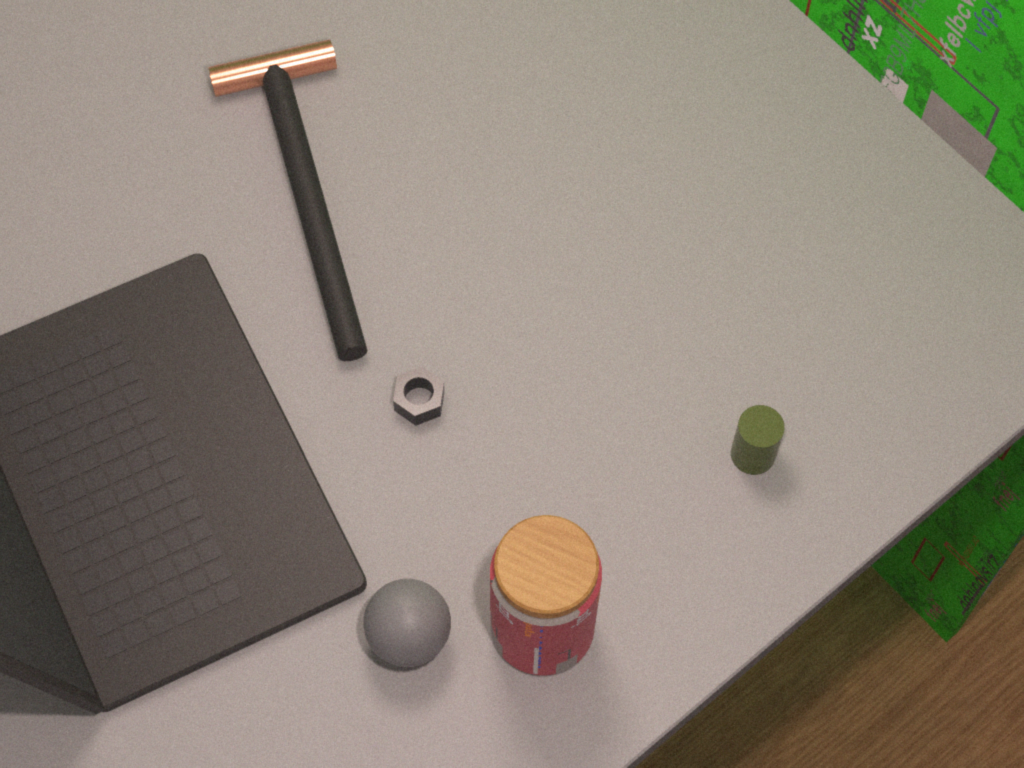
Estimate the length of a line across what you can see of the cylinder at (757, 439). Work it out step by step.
True span ≈ 3.5 cm
Endpoints: (735, 433), (779, 446)
Span in the image = √((779 - 735)² + (446 - 433)²) = 46 px
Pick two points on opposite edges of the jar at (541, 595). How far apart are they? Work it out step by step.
True span ≈ 7.8 cm
Endpoints: (490, 595), (599, 595)
Span in the image = 599 - 490 = 109 px
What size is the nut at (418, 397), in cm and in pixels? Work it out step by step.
True span ≈ 4.8 cm
Endpoints: (414, 424), (423, 367)
Span in the image = √((423 - 414)² + (424 - 367)²) = 58 px
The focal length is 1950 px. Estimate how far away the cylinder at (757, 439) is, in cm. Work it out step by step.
Depth = focal length · true span / span in the image = 1950 · 3.5 / 46 = 148.4 cm
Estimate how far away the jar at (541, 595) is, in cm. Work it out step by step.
Depth = focal length · true span / span in the image = 1950 · 7.8 / 109 = 139.5 cm
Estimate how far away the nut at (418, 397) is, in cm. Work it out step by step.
Depth = focal length · true span / span in the image = 1950 · 4.8 / 58 = 161.4 cm
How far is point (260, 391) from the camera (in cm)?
158.6
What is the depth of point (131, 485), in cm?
154.9
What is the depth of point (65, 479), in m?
1.55
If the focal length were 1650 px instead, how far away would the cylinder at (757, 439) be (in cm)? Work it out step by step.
Depth = focal length · true span / span in the image = 1650 · 3.5 / 46 = 125.5 cm
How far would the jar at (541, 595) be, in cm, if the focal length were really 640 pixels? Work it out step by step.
Depth = focal length · true span / span in the image = 640 · 7.8 / 109 = 45.8 cm
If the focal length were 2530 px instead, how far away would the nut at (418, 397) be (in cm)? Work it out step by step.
Depth = focal length · true span / span in the image = 2530 · 4.8 / 58 = 209.4 cm
